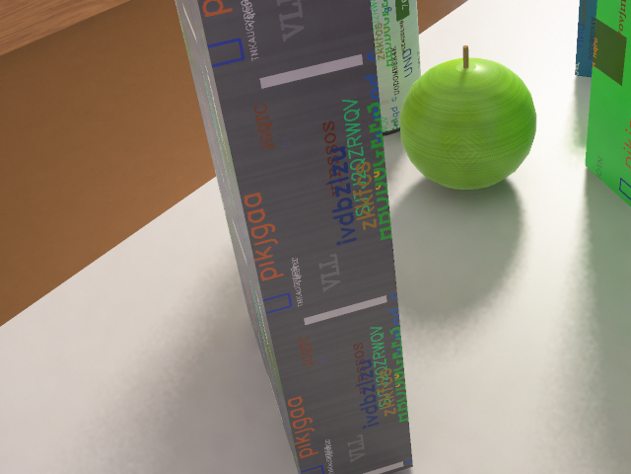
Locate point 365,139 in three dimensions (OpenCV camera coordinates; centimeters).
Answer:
(1.2, -2.4, 20.9)

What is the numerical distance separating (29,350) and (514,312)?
0.202m

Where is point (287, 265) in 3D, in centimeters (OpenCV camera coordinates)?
(-0.7, 0.7, 22.4)

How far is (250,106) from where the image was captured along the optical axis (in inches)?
7.69

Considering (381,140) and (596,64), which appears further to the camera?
(596,64)

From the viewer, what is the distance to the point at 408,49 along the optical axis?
0.435 m

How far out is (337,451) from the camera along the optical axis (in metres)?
0.272

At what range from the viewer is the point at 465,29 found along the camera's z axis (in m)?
0.553

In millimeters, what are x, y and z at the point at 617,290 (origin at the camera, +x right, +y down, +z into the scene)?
(122, 22, 343)

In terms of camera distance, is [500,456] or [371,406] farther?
[500,456]

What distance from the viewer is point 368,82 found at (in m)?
0.200

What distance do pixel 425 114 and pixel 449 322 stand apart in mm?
98

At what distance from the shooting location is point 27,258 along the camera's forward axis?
1.705m

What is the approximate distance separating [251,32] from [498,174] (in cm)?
22.4

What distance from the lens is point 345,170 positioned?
0.212 m

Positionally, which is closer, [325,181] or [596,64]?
[325,181]

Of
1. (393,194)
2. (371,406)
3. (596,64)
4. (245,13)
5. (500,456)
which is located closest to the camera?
(245,13)

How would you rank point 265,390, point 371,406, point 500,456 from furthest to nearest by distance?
point 265,390, point 500,456, point 371,406

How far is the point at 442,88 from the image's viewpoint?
0.380 m

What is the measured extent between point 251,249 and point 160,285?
0.570 ft

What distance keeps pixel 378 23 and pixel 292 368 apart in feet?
0.742

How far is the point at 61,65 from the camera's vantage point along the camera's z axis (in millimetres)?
2434
